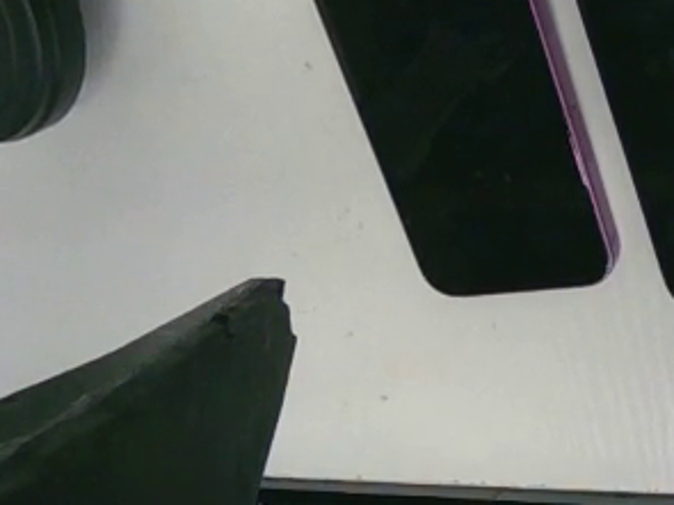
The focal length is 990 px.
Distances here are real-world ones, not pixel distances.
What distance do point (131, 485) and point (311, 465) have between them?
35.0cm

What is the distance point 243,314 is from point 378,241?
222mm

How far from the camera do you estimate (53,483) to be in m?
0.087

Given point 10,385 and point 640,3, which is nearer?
point 640,3

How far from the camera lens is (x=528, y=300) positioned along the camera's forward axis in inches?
13.08

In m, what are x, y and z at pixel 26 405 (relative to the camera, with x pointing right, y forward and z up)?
(-0.029, 0.107, -0.015)

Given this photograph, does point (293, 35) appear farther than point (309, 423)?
No

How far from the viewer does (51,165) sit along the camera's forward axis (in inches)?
16.66

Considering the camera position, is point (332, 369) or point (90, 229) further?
point (90, 229)

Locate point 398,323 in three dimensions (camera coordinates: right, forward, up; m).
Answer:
(0.024, 0.369, -0.026)

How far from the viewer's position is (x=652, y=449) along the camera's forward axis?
0.335 m

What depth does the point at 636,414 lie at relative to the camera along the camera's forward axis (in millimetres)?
332

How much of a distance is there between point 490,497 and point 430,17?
0.641ft

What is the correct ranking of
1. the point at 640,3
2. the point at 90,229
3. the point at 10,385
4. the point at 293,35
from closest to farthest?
1. the point at 640,3
2. the point at 293,35
3. the point at 90,229
4. the point at 10,385

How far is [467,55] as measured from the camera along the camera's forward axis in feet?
0.959

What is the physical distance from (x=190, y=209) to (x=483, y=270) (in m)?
0.122

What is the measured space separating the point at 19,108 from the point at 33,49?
25 mm

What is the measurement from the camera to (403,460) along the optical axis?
40.1 centimetres

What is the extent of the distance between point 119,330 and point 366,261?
0.136 metres

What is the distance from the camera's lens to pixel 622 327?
0.318 metres

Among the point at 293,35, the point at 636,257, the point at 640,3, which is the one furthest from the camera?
the point at 293,35

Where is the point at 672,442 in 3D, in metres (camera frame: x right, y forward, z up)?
(0.115, 0.329, -0.066)

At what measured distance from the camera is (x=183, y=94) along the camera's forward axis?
14.50 inches
